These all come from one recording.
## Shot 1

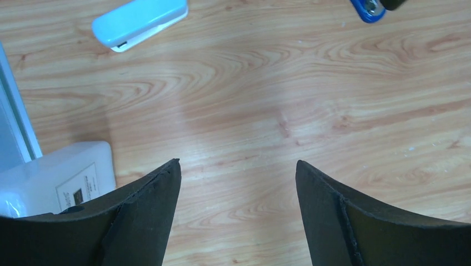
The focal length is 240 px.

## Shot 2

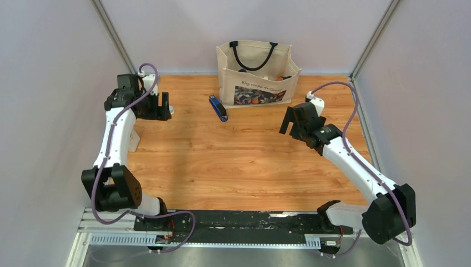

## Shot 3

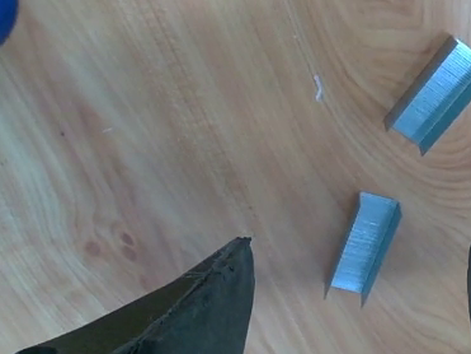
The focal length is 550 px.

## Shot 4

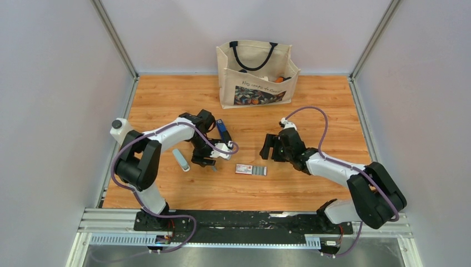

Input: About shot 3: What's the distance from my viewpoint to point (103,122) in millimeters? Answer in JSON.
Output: {"result_mm": 157}
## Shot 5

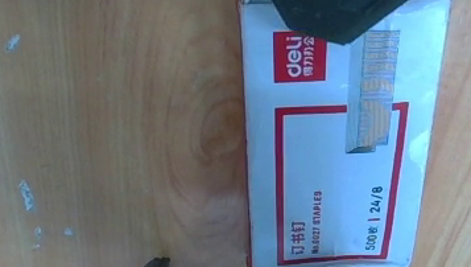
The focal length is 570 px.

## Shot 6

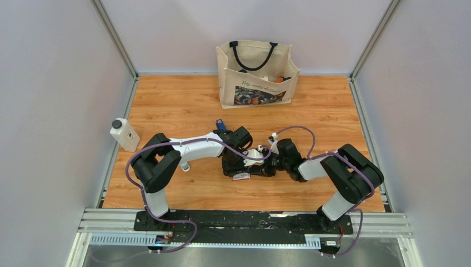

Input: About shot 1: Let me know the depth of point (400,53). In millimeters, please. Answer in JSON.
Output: {"result_mm": 339}
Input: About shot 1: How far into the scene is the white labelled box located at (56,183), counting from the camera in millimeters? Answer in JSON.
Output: {"result_mm": 202}
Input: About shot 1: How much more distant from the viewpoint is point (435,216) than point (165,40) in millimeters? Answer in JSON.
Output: {"result_mm": 101}
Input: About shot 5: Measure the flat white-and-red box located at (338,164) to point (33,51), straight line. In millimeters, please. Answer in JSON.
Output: {"result_mm": 67}
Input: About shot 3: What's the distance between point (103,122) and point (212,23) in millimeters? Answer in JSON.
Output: {"result_mm": 41}
